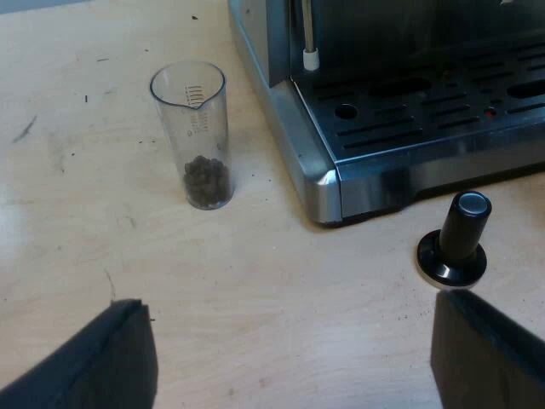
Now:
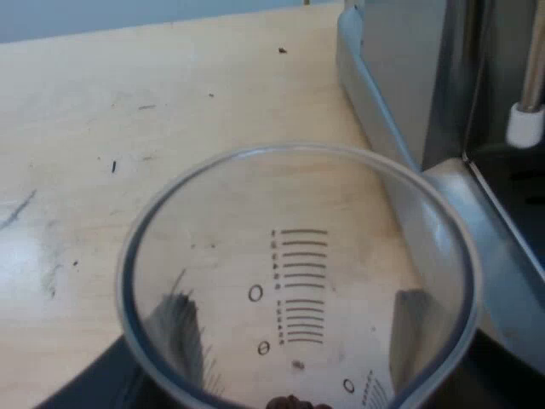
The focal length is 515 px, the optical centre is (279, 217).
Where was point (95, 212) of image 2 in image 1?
[79, 126]
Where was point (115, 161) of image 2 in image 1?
[86, 95]
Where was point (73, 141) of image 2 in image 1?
[55, 84]
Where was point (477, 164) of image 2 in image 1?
[296, 82]
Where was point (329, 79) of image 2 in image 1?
[226, 38]
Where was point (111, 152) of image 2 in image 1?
[82, 89]
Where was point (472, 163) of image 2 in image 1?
[294, 82]
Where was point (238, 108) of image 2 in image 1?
[165, 59]
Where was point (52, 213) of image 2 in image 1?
[51, 128]
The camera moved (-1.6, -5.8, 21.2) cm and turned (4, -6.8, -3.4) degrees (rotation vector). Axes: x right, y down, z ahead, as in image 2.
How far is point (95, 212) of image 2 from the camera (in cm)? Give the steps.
Same point in image 1: (79, 126)
Lens distortion: small
Without the rotation = (79, 126) rotated by (-4, 6.8, 3.4) degrees = (153, 156)
Disparity in x = 153 − 95 = 58 px
Pixels from centre = 153 − 279 = -126 px
Depth = (focal length × move right − pixels from centre × move ahead) ÷ disparity = (515 × (-1.6) − (-126) × 21.2) ÷ 58 = (-824 − (-2671.2)) ÷ 58 = 1847.2 ÷ 58 = 31.8 cm
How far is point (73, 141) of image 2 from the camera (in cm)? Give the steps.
Same point in image 1: (55, 84)
Lens distortion: small
Without the rotation = (55, 84) rotated by (-4, 6.8, 3.4) degrees = (134, 116)
Disparity in x = 134 − 73 = 61 px
Pixels from centre = 134 − 279 = -145 px
Depth = (focal length × move right − pixels from centre × move ahead) ÷ disparity = (515 × (-1.6) − (-145) × 21.2) ÷ 61 = (-824 − (-3074)) ÷ 61 = 2250 ÷ 61 = 36.9 cm
